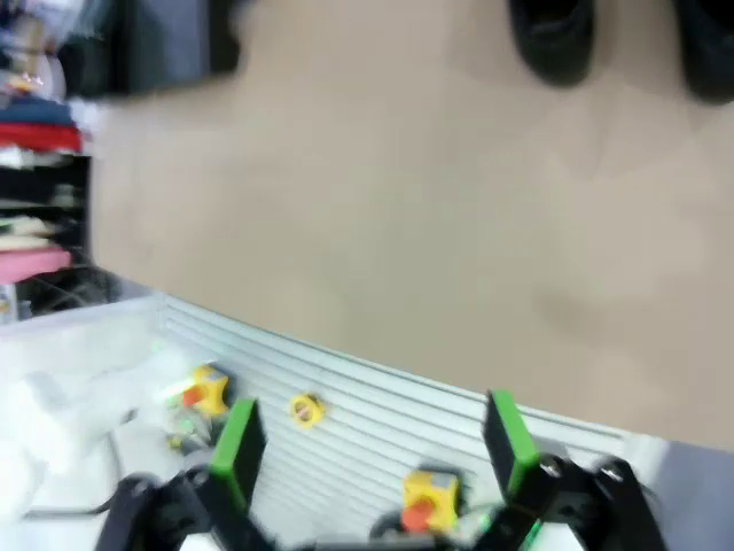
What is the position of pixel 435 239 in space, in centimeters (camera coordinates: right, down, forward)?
(6.7, -4.3, 40.0)

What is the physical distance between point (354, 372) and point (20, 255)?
151.2 cm

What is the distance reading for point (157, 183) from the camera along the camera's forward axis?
0.638 meters

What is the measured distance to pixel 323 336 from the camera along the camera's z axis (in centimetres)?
49.0

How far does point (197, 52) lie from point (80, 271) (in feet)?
10.529

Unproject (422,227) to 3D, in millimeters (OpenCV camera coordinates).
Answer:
(55, -54, 405)

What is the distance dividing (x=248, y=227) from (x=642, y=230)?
0.455 metres

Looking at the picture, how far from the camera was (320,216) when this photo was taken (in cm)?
46.8

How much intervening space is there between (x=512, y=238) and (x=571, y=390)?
0.154 meters

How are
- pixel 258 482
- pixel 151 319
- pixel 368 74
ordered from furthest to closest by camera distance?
pixel 151 319 → pixel 258 482 → pixel 368 74

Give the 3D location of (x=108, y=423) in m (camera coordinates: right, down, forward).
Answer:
(-0.513, 0.278, 0.685)

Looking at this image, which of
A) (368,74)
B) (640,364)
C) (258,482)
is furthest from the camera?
(258,482)

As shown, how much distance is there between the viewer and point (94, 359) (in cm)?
166.5

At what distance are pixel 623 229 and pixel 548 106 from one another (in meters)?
0.126

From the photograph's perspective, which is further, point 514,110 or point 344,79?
point 344,79

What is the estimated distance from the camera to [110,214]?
2.450 ft

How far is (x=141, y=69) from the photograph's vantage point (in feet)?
1.755

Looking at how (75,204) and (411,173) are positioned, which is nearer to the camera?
(411,173)

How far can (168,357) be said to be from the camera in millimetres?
851

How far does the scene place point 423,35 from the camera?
1.221 ft

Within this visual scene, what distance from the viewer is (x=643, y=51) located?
0.870ft

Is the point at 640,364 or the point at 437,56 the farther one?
the point at 437,56

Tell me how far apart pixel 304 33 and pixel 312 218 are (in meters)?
0.236
